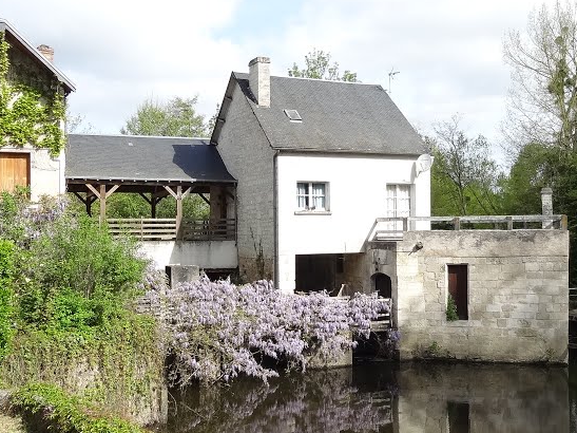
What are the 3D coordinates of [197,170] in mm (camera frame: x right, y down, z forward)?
(-2960, -1498, 23125)

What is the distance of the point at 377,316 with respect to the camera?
19747mm

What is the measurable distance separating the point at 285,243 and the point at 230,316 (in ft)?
14.5

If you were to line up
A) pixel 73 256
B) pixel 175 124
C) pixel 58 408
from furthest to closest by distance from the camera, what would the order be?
pixel 175 124 → pixel 73 256 → pixel 58 408

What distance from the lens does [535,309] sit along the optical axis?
19.2m

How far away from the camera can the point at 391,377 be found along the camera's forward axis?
18608 millimetres

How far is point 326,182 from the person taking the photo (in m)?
21.3

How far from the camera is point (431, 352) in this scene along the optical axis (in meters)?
19.8

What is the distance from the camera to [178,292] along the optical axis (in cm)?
1675

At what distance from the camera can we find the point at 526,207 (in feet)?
94.8

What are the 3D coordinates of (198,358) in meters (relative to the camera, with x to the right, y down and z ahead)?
(-2.08, 3.33, 16.35)

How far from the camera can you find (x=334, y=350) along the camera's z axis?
19355 mm

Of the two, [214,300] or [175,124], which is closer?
[214,300]

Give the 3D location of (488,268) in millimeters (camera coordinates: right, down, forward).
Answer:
(5726, 1496, 19548)

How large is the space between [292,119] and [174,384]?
9334 mm

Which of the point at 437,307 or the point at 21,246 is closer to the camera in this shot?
the point at 21,246

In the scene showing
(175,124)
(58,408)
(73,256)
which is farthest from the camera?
(175,124)

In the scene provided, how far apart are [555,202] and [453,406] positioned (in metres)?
15.2

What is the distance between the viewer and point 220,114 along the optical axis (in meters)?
24.5

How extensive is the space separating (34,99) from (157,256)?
584cm

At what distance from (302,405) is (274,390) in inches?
51.6

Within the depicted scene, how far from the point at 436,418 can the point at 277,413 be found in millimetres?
3482
